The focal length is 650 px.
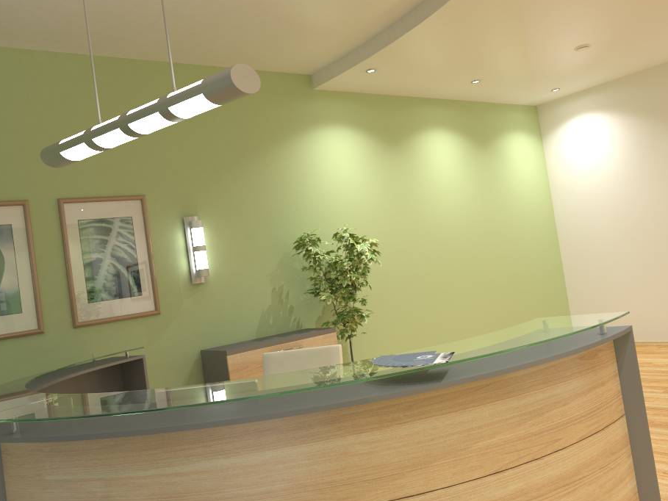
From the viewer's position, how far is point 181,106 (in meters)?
2.82

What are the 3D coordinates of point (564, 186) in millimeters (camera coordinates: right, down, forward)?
(3133, -874, 8851)

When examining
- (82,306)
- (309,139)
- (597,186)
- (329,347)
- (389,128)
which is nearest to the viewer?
(329,347)

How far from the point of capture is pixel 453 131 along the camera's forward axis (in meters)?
7.92

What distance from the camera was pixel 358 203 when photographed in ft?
22.5

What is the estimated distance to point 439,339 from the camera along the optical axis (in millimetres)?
7350

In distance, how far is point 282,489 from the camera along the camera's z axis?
2050 millimetres

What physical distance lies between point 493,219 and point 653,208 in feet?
6.26

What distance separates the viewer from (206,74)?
5.90 meters

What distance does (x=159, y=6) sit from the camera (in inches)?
180

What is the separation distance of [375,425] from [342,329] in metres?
4.01

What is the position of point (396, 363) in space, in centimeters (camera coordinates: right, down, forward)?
(21, 38, 220)

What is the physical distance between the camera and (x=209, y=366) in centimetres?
544

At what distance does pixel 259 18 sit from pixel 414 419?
3.84 meters

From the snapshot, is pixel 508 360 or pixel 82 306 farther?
pixel 82 306

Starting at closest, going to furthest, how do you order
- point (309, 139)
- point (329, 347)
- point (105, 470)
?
point (105, 470) < point (329, 347) < point (309, 139)

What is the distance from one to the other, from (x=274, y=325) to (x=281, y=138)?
182cm

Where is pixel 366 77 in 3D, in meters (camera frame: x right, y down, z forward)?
(0.32, -1.73, 6.51)

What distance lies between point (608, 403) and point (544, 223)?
6.60 meters

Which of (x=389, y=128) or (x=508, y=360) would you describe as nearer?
(x=508, y=360)

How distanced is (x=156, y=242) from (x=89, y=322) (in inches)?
33.7

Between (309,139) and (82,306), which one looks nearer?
(82,306)

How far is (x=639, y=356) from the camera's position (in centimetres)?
754
